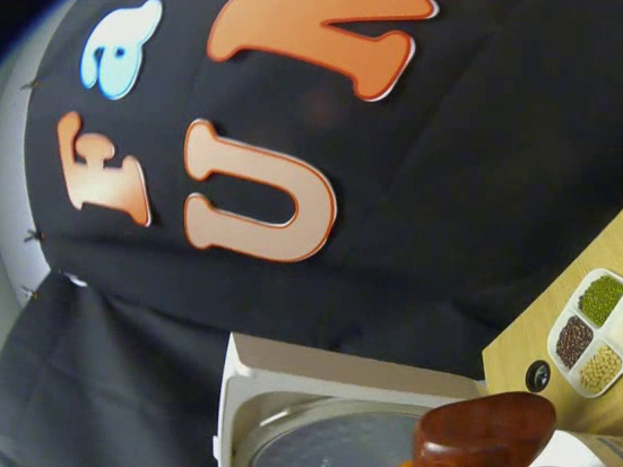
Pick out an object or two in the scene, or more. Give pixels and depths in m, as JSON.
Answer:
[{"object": "spoon", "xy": [477, 459], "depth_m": 0.060}]

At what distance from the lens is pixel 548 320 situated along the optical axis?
19.28 inches

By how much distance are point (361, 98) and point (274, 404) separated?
18.27 inches

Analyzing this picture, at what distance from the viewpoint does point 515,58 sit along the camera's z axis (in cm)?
39.7

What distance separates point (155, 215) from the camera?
30.86 inches

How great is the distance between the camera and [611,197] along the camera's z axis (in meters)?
0.472

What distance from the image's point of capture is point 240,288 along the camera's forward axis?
0.903 meters

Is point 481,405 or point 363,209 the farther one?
point 363,209

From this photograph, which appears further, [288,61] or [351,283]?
[351,283]

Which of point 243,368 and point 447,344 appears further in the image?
point 447,344

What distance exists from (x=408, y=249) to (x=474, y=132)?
30.1cm

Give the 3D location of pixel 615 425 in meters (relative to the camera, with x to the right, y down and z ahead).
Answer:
(0.342, 0.258, 0.255)

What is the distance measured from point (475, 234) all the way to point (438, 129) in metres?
0.251

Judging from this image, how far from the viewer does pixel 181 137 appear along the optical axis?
62.6cm

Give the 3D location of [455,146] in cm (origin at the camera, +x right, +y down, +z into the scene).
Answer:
(20.9, -15.9, 51.6)

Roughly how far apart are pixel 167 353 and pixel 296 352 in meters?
0.827

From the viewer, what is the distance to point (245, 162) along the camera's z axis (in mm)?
632

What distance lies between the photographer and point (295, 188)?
651 mm
